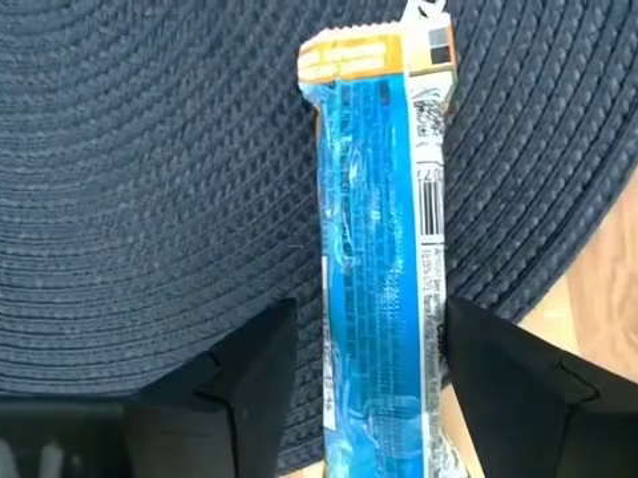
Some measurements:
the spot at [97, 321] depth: 14 cm.
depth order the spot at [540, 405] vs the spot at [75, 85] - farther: The spot at [75, 85].
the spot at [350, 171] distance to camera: 11 cm.
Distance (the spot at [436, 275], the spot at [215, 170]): 7 cm.
